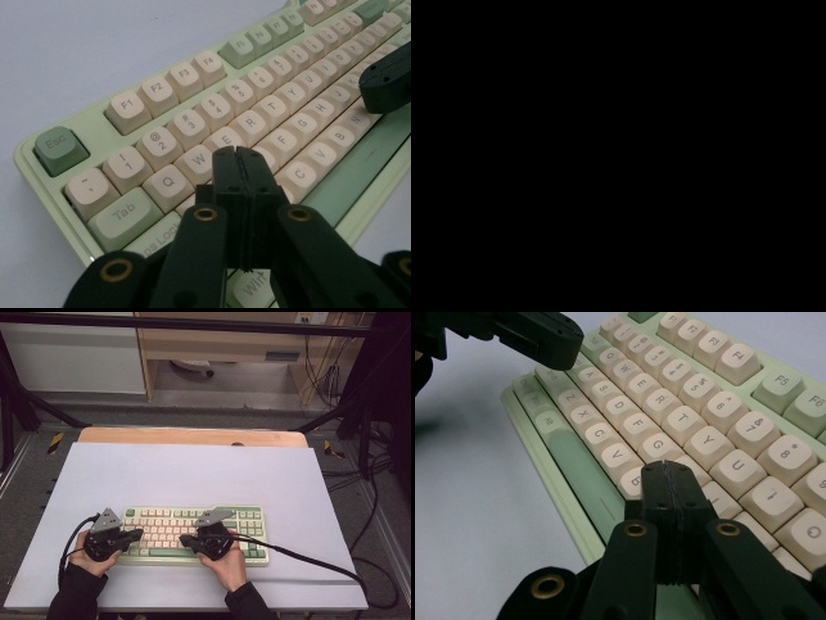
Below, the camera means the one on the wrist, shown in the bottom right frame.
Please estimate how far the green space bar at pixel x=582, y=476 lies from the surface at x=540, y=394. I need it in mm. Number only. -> 75
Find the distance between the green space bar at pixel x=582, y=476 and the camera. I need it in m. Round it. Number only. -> 0.14
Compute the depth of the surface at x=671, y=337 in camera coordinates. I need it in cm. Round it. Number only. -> 18
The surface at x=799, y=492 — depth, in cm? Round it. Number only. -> 11
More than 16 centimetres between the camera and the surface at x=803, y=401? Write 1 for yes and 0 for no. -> 0
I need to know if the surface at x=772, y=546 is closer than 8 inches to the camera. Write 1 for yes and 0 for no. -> 1
